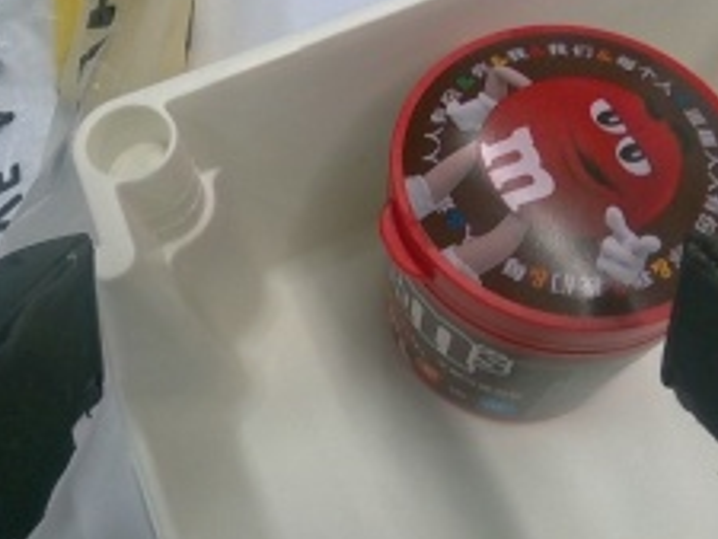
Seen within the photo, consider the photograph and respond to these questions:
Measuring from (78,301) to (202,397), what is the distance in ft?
0.270

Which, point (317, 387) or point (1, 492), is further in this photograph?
point (317, 387)

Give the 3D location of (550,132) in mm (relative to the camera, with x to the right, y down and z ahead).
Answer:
(34, -25, 124)

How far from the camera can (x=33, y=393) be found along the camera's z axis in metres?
0.074

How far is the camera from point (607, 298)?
11.4 cm

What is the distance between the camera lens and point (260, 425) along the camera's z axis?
0.585 ft

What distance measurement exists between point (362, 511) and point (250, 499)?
0.027 meters

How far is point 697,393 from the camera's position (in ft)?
0.297

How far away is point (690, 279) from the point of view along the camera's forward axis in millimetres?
89

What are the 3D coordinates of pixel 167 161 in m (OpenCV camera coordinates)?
(-0.034, -0.019, 0.121)

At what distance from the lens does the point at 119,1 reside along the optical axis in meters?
0.175

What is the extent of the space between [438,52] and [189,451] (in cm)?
10.7

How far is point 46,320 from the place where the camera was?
3.04 inches

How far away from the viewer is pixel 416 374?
0.181 m

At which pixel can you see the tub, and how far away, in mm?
(566, 199), 119 mm

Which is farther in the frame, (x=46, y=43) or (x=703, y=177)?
(x=46, y=43)

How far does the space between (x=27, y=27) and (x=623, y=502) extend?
231 millimetres

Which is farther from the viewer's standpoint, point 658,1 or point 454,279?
point 658,1
